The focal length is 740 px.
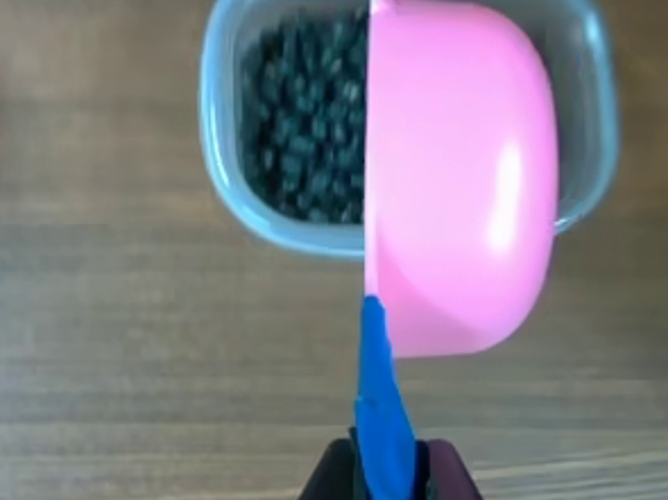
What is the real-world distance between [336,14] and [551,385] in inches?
7.82

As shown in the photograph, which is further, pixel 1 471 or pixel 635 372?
pixel 635 372

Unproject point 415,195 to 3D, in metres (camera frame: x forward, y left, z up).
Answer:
(0.110, -0.013, 0.008)

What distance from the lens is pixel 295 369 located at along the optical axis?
33.5cm

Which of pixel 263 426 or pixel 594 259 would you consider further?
pixel 594 259

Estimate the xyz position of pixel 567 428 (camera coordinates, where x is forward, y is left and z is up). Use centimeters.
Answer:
(34.8, -11.2, -8.5)

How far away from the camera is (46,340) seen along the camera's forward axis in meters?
0.324

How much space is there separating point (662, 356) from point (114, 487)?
262mm

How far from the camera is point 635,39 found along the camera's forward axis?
36.7 cm

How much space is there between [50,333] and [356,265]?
0.134m

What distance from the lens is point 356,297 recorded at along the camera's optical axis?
1.115 feet

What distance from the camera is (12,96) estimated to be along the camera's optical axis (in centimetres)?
32.9

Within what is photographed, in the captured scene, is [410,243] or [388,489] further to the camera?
[410,243]

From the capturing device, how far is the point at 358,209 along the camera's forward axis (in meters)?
0.287

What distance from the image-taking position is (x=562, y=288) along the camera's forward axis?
353 millimetres

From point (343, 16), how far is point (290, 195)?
78 millimetres

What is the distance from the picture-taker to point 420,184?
0.110 metres

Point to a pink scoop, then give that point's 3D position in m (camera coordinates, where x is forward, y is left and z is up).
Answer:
(456, 173), at (0.110, -0.019, 0.012)
